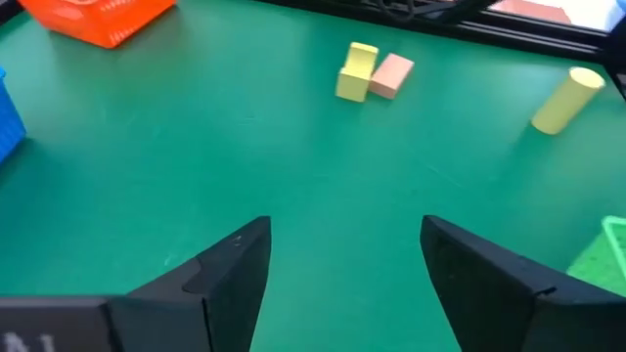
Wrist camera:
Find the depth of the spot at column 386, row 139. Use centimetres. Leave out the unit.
30.1
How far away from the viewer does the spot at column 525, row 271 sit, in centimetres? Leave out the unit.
6.6
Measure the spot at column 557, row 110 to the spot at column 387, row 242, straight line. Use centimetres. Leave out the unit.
23.1
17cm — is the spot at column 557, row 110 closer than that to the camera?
No.
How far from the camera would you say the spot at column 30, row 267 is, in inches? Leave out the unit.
8.0
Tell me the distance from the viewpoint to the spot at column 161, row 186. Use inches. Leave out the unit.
9.8
